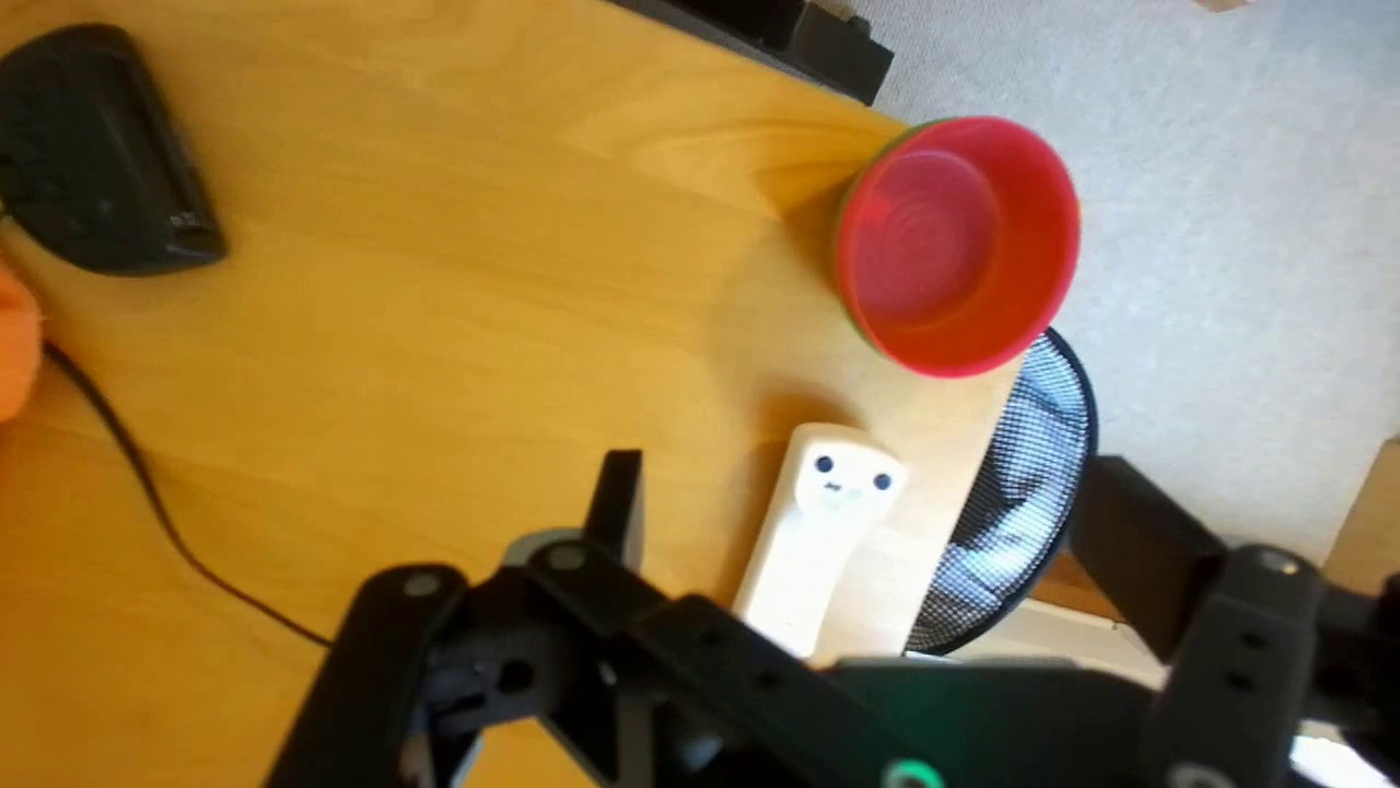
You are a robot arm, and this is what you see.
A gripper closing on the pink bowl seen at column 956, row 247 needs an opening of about 116 mm.
